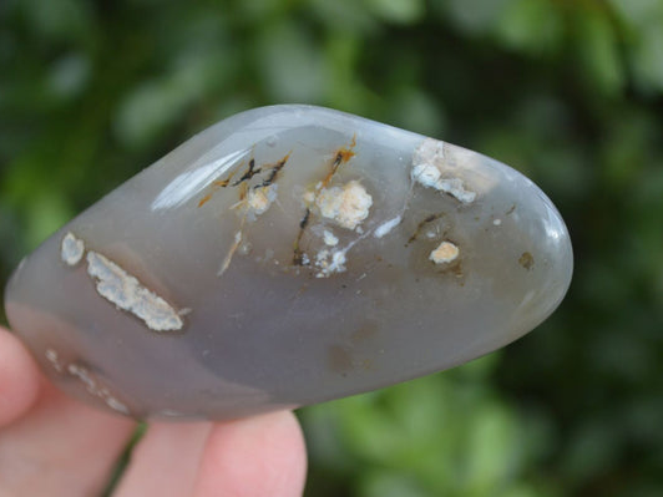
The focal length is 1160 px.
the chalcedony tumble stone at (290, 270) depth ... 16.4 cm
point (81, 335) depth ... 17.4 cm
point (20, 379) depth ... 18.6 cm
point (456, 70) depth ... 24.3 cm
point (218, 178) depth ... 16.5 cm
